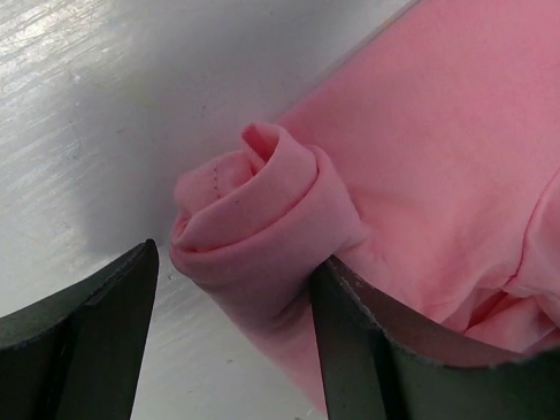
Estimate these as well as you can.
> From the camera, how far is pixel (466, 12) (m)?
0.146
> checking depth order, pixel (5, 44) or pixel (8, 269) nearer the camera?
pixel (5, 44)
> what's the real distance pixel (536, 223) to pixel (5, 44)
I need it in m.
0.191
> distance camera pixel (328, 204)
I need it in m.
0.140
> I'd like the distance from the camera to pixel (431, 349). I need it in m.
0.071
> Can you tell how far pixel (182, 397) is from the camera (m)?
0.190
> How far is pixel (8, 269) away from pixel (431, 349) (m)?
0.138
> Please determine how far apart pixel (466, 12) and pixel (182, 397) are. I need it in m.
0.181
